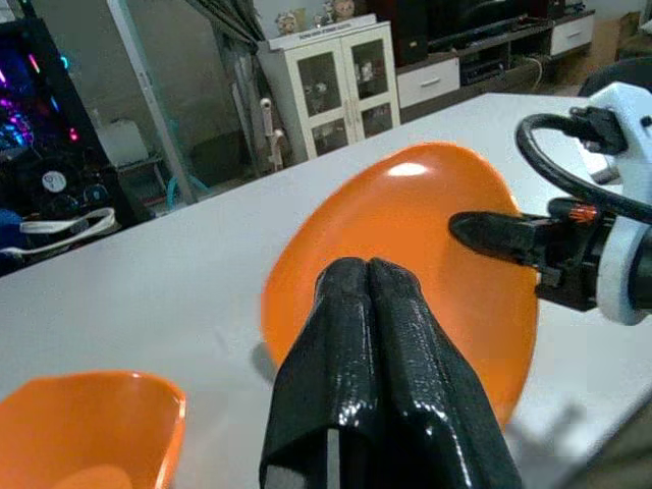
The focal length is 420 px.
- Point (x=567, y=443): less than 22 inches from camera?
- Yes.
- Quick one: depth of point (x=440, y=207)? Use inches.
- 12.0 inches.
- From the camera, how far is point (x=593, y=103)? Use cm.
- 20.4 centimetres.
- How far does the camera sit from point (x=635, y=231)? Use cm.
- 18.9 centimetres.
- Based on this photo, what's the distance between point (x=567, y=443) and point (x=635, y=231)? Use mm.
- 148 millimetres.
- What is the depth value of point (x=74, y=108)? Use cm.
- 105.8 centimetres.
